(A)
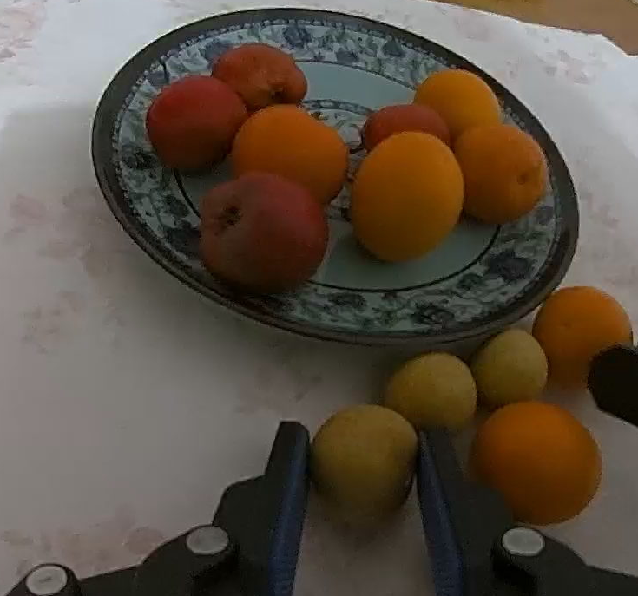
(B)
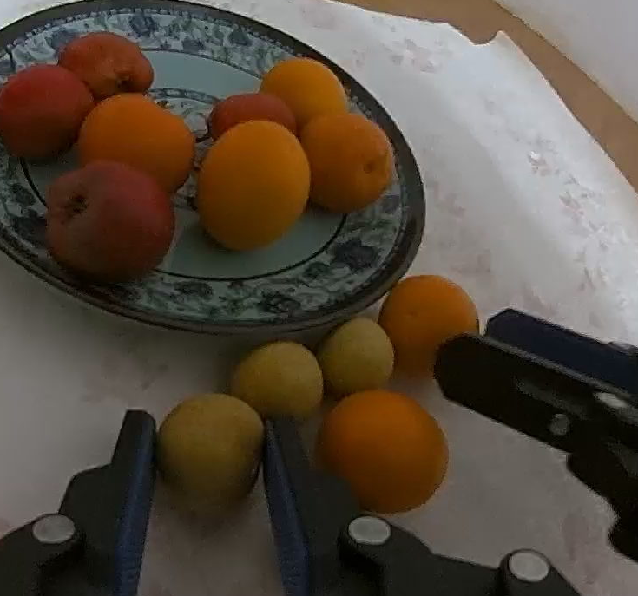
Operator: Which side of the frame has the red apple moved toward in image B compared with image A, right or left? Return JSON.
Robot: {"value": "left"}
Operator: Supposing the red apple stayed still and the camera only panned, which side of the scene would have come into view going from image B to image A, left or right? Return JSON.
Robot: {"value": "left"}
